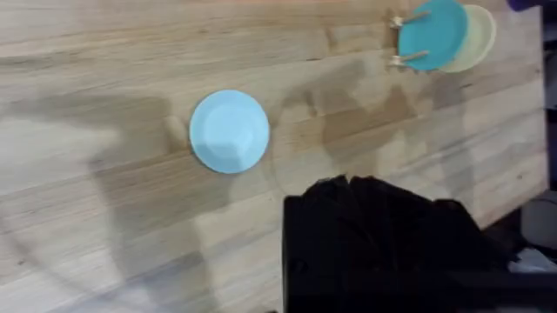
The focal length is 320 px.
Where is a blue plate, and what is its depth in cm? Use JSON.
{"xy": [229, 123], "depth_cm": 43.9}
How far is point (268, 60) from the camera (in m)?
0.467
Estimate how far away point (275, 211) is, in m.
0.486
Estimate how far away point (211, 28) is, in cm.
42.6
